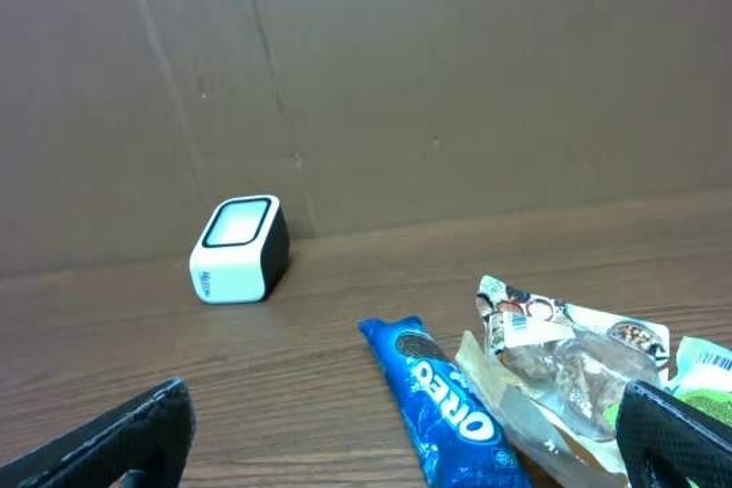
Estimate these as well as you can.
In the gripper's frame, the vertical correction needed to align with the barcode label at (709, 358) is 11.5 cm down.
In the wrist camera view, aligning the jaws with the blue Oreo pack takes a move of 3.7 cm to the right and 14.6 cm down.
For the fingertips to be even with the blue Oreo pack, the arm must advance 10.5 cm.
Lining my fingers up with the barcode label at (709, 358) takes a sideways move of 19.8 cm to the right.
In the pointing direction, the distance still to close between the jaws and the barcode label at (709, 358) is 15.6 cm.
